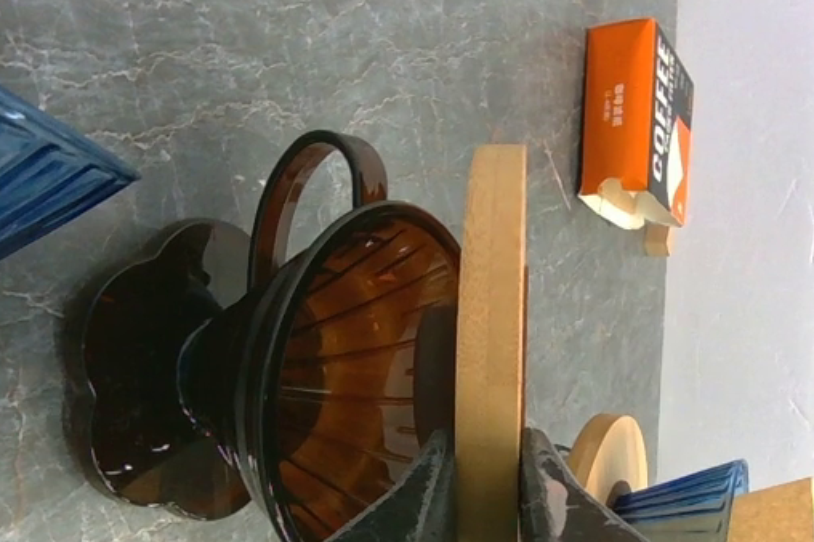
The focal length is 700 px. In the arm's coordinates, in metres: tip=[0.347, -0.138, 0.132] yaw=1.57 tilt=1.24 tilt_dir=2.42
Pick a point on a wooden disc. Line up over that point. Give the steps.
Wooden disc: pixel (492, 287)
Going straight down, the gripper lands at: (211, 412)
Gap right in the image ≈ -0.016 m, ignoring height (the point only appears right of the landing spot because of the viewpoint)
Gap up in the image ≈ 0.032 m
Image right, in the arm's axes = (cos(yaw), sin(yaw)) = (cos(1.57), sin(1.57)) = (0.001, 1.000)
Image up, in the arm's axes = (-sin(yaw), cos(yaw)) = (-1.000, 0.001)
Move = gap right × image right + gap up × image up = -0.016 × (0.001, 1.000) + 0.032 × (-1.000, 0.001) = (-0.032, -0.016) m
Target = tip + move = (0.347, -0.138) + (-0.032, -0.016) = (0.315, -0.154) m
Distance to move = √((-0.032)² + (-0.016)²) = 0.036 m
Lined up before moving (within 0.02 m)? 0.036 ≥ 0.02, so no
